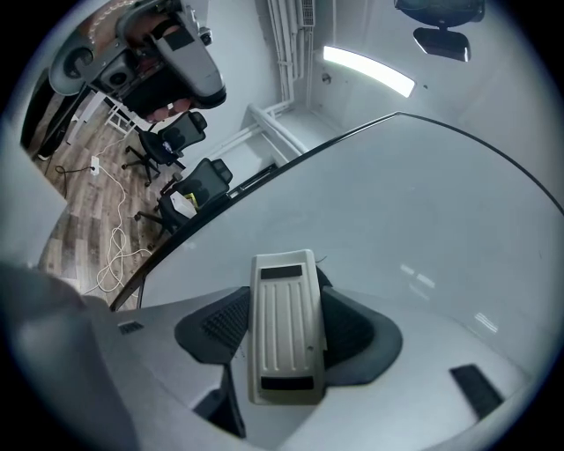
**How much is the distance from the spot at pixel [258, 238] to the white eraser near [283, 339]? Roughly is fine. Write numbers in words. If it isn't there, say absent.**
one hundred twenty-five millimetres

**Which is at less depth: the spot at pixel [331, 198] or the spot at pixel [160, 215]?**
the spot at pixel [331, 198]

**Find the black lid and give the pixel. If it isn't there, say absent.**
absent

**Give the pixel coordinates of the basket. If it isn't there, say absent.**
absent

